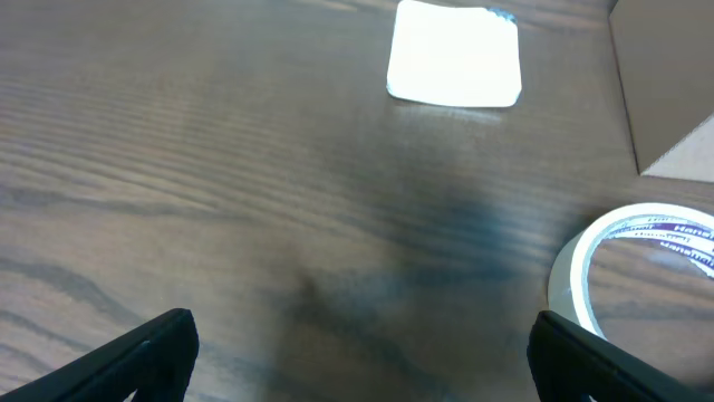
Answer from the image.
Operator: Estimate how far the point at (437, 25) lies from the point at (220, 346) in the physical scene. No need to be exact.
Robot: ~0.22 m
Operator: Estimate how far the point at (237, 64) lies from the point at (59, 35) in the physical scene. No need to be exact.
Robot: ~0.15 m
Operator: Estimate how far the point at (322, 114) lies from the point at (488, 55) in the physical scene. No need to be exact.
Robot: ~0.11 m
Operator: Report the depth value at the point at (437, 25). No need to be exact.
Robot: That's 0.23 m.
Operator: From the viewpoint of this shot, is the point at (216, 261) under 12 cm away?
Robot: No
